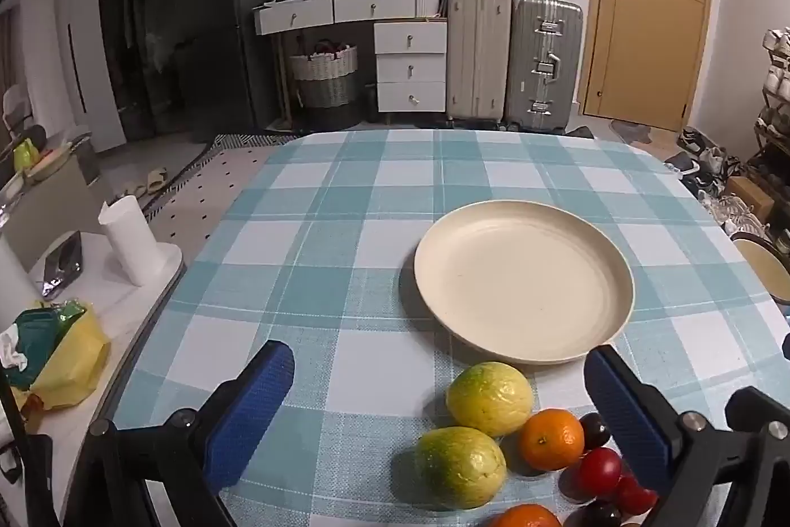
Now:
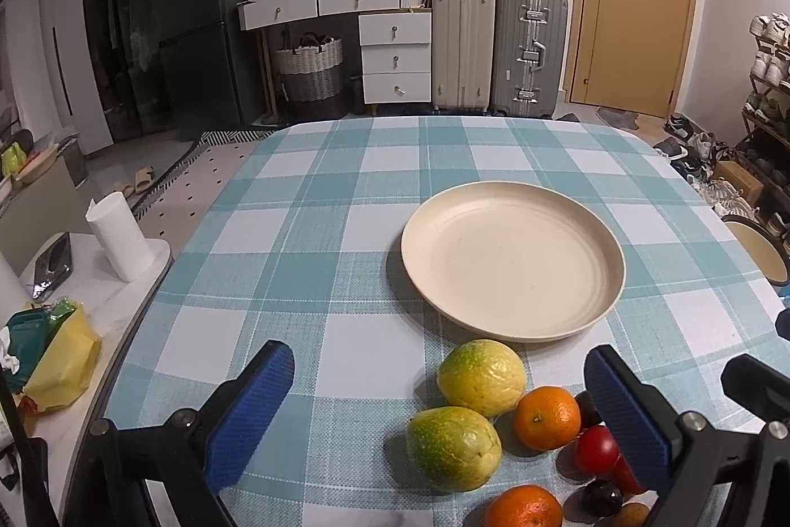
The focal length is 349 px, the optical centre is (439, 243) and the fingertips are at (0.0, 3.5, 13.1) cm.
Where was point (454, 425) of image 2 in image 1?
[461, 445]
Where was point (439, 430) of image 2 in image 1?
[446, 450]
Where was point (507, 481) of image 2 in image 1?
[510, 500]
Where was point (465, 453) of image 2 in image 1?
[471, 473]
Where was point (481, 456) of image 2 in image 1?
[486, 476]
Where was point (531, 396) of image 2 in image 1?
[537, 418]
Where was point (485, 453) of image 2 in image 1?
[490, 473]
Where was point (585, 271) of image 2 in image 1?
[595, 293]
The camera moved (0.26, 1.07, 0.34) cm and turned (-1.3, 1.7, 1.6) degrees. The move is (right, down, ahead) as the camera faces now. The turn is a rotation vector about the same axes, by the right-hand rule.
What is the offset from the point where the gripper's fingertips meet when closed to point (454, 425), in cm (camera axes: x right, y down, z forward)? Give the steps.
Match in image 1: (461, 445)
Lens distortion: too large to triangulate
Depth ≈ 17.8 cm
Right of the camera ≈ 0.9 cm
Down from the camera ≈ 10.3 cm
Offset = (right, down, depth) - fingertips = (0.9, 10.3, 17.8) - (0.0, 3.5, 13.1) = (0.9, 6.8, 4.7) cm
Is that point where the fingertips would close? no
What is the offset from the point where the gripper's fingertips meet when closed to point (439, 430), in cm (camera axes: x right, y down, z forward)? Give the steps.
Match in image 1: (446, 450)
Lens distortion: too large to triangulate
Depth ≈ 17.6 cm
Right of the camera ≈ 0.0 cm
Down from the camera ≈ 10.5 cm
Offset = (right, down, depth) - fingertips = (0.0, 10.5, 17.6) - (0.0, 3.5, 13.1) = (0.0, 7.0, 4.5) cm
Is that point where the fingertips would close? no
